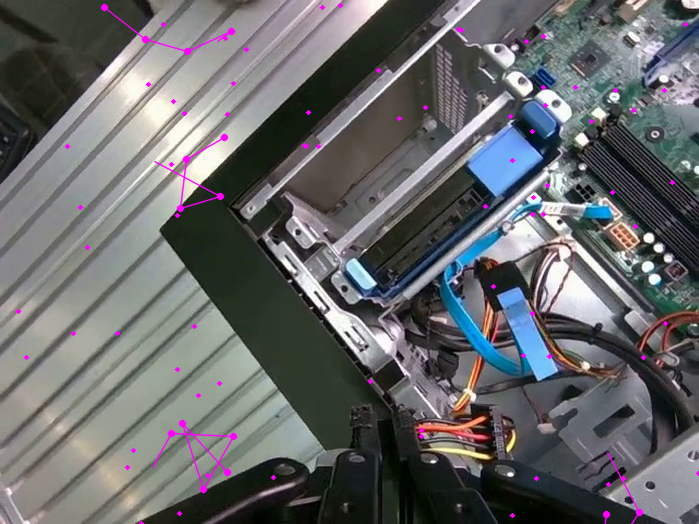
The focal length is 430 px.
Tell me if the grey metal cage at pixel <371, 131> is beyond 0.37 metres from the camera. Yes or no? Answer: No
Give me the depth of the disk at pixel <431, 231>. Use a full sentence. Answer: By my estimate, the disk at pixel <431, 231> is 0.203 metres from the camera.
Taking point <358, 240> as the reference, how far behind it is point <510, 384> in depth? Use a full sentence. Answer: The front-to-back separation from point <358, 240> back to point <510, 384> is 0.115 metres.
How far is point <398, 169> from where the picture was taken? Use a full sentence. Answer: The z-distance from the camera to point <398, 169> is 0.359 metres.
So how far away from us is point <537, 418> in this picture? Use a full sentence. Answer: Point <537, 418> lies at roughly 0.326 metres from the camera.
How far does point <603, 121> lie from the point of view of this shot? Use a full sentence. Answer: Looking through the camera, point <603, 121> is about 0.297 metres away.
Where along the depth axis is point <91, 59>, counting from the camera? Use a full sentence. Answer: The distance from the camera to point <91, 59> is 0.973 metres.
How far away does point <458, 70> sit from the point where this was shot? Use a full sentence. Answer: The scene depth at point <458, 70> is 0.232 metres.
